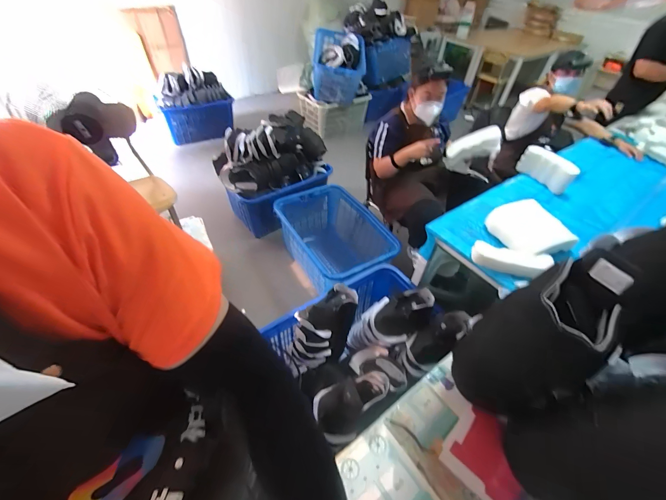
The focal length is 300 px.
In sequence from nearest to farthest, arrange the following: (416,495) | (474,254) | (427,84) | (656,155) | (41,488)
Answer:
(41,488), (416,495), (474,254), (427,84), (656,155)

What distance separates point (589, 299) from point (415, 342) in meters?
0.798

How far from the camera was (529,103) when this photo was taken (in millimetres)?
1823

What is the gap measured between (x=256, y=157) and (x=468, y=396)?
5.650 feet

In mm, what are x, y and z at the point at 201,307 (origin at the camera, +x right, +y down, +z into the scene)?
(-114, 49, 259)

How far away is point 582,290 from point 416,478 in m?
0.510

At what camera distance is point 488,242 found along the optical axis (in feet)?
3.873

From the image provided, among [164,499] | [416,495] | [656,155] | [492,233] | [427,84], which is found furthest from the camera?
[656,155]

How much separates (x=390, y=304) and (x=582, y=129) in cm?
204.0

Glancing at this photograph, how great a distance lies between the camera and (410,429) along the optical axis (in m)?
0.717

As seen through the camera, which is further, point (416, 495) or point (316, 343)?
point (316, 343)

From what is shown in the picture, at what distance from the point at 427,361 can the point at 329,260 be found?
1061mm

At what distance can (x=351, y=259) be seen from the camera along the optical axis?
2.049 meters

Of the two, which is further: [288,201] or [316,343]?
[288,201]

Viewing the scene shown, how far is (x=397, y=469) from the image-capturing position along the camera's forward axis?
656 mm

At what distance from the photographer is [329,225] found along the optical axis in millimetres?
2066

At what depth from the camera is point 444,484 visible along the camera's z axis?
0.646 m

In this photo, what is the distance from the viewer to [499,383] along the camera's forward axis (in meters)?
0.741

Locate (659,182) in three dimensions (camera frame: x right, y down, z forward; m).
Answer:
(1.832, -0.379, 1.679)

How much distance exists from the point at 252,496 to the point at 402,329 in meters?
0.809

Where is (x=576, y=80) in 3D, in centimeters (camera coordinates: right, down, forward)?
(149.3, -104.1, 183.9)

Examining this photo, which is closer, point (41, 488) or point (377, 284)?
point (41, 488)

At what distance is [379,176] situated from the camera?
1690mm
